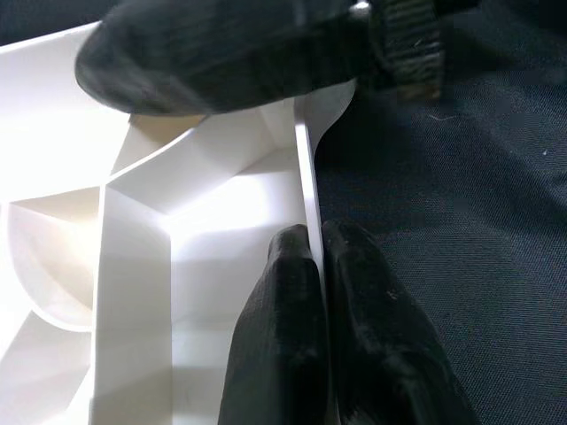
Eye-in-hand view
What's the camera-distance offset of the surface at (527,17) beyond the surface at (112,323), in inches?

1.2 inches

From the camera, how far is the surface at (540,290), in inches?

4.8 inches

How far would I have to move to get from the surface at (540,290) to the surface at (112,323) in a straight line, in inches?

5.7 inches

For the surface at (381,173) and the surface at (211,42), whose distance to the camera is larger?

the surface at (381,173)

Determine whether the surface at (246,151) is located at a distance greater than 3 inches from the camera. (yes/no)

yes

distance camera the surface at (524,212)
[inches]

5.1 inches

what's the real distance the surface at (381,173) to the surface at (524,212)
[inches]

2.1 inches

